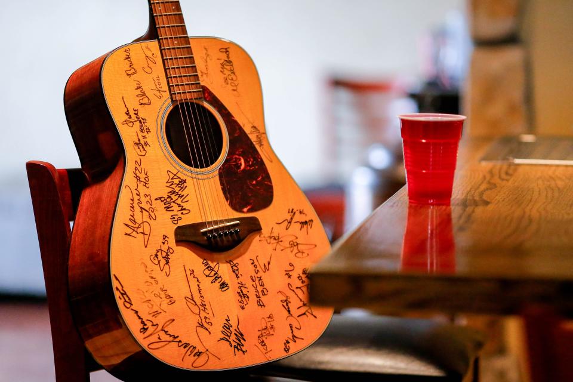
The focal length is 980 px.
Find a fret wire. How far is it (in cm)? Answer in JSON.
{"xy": [186, 91], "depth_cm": 156.4}
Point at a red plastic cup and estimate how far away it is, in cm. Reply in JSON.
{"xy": [430, 155], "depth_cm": 131.0}
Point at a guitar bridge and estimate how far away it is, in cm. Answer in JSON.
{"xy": [218, 233], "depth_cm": 148.2}
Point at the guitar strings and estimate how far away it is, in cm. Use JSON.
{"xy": [196, 123], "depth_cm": 155.8}
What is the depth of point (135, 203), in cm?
143.1
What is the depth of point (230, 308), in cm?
145.0
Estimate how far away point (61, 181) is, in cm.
150.0
